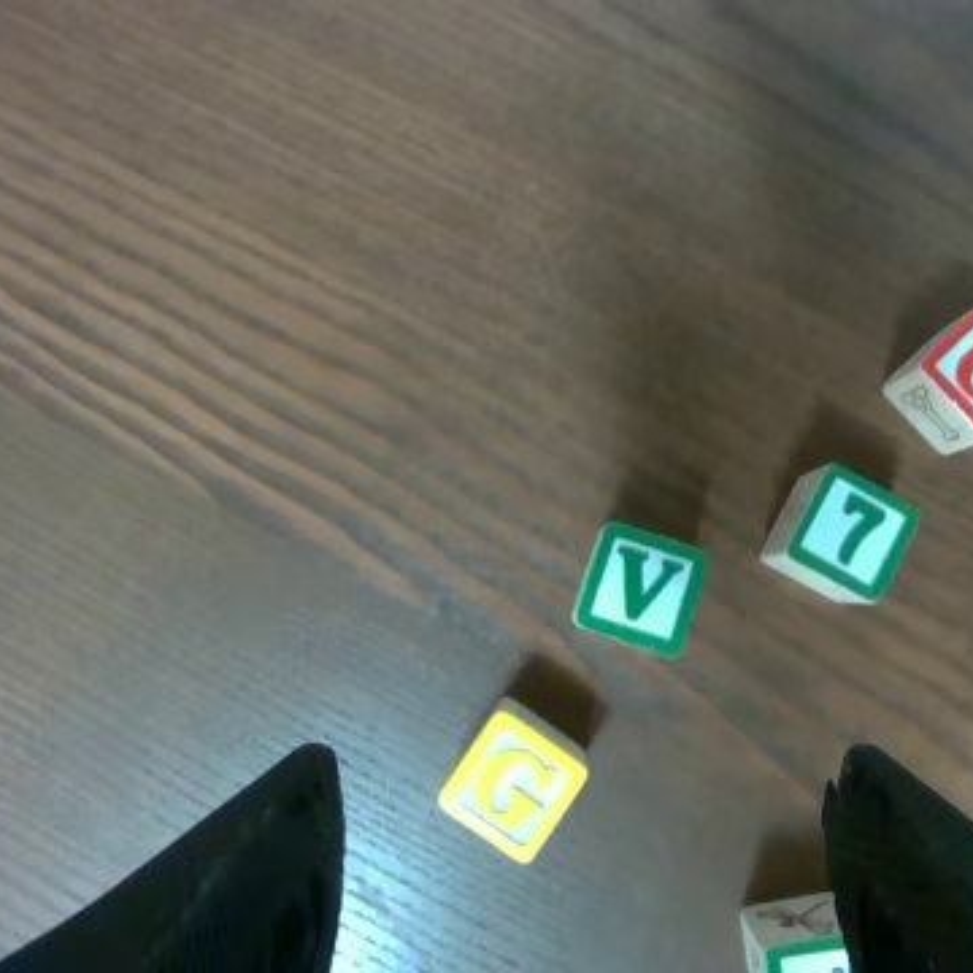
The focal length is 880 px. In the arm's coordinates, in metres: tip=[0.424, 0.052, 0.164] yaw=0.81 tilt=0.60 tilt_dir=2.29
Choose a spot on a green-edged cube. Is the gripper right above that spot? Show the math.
Green-edged cube: at (641, 590)
Where the gripper would land: (538, 680)
Gap right in the picture ≈ 0.027 m
Gap up in the picture ≈ 0.027 m
Picture right, in the arm's axes = (cos(yaw), sin(yaw)) = (cos(0.81), sin(0.81)) = (0.689, 0.724)
Picture up, in the arm's axes = (-sin(yaw), cos(yaw)) = (-0.724, 0.689)
Move = gap right × picture right + gap up × picture up = 0.027 × (0.689, 0.724) + 0.027 × (-0.724, 0.689) = (-0.001, 0.038) m
Goal = tip + move = (0.424, 0.052) + (-0.001, 0.038) = (0.423, 0.090) m
Length of the move = √((-0.001)² + 0.038²) = 0.038 m
Lined up (within 0.02 m)? 0.038 ≥ 0.02, so no
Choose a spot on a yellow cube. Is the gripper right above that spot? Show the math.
Yellow cube: at (514, 782)
Where the gripper would land: (538, 680)
Gap right in the picture ≈ -0.006 m
Gap up in the picture ≈ -0.024 m
Picture right, in the arm's axes = (cos(yaw), sin(yaw)) = (cos(0.81), sin(0.81)) = (0.689, 0.724)
Picture up, in the arm's axes = (-sin(yaw), cos(yaw)) = (-0.724, 0.689)
Move = gap right × picture right + gap up × picture up = -0.006 × (0.689, 0.724) + (-0.024) × (-0.724, 0.689) = (0.013, -0.021) m
Goal = tip + move = (0.424, 0.052) + (0.013, -0.021) = (0.437, 0.031) m
Length of the move = √(0.013² + (-0.021)²) = 0.025 m
Lined up (within 0.02 m)? 0.025 ≥ 0.02, so no
